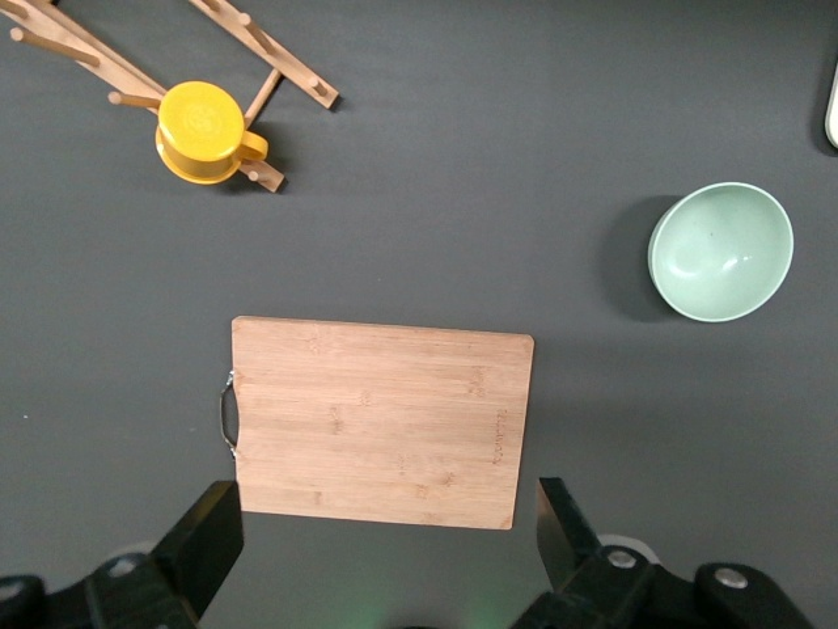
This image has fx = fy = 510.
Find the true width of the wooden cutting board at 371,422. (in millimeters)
326 millimeters or so.
